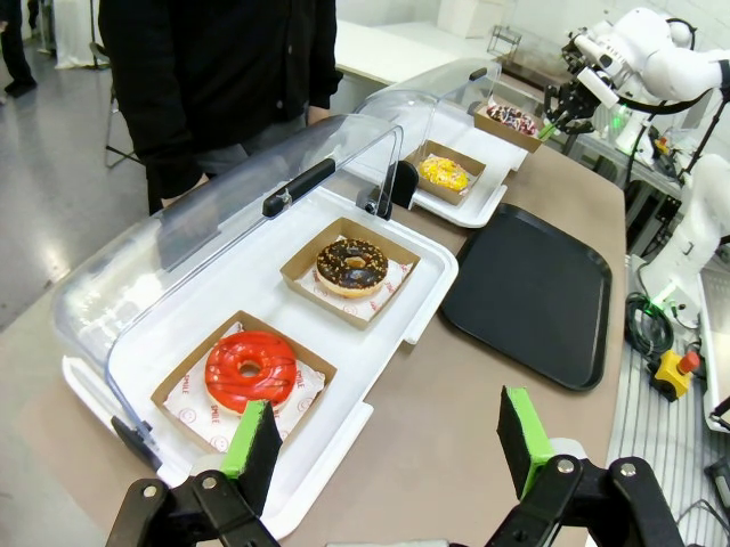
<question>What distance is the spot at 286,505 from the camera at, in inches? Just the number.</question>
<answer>12.9</answer>
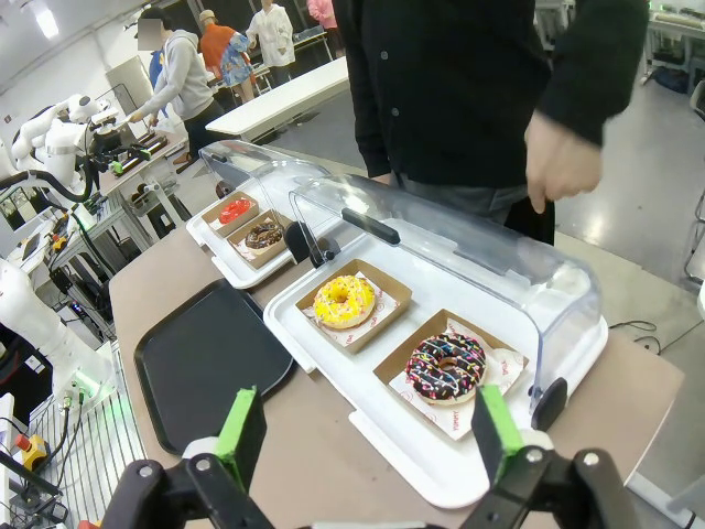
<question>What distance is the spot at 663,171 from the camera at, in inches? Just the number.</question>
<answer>59.7</answer>
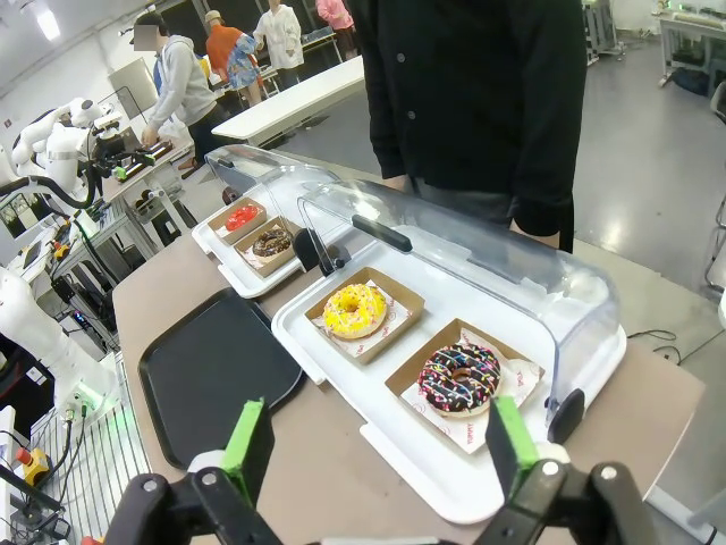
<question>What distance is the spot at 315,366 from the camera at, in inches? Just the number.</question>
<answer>21.5</answer>
